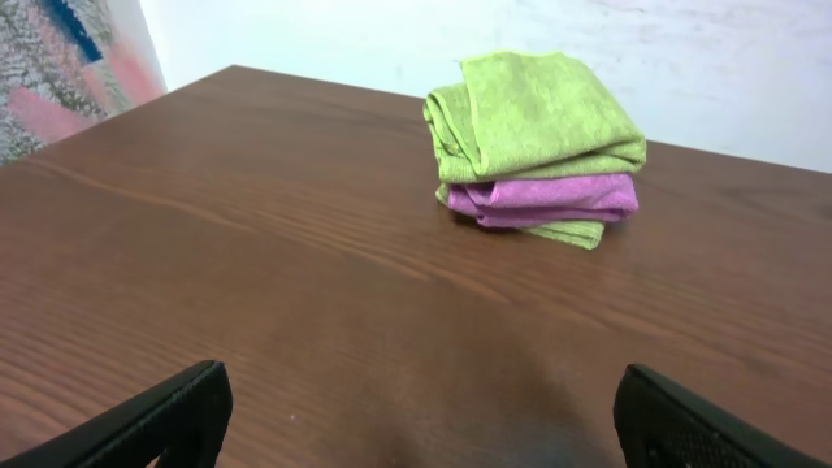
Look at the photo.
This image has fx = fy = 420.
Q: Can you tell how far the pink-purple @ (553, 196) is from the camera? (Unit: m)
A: 0.325 m.
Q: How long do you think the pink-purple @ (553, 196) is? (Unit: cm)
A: 14.7 cm.
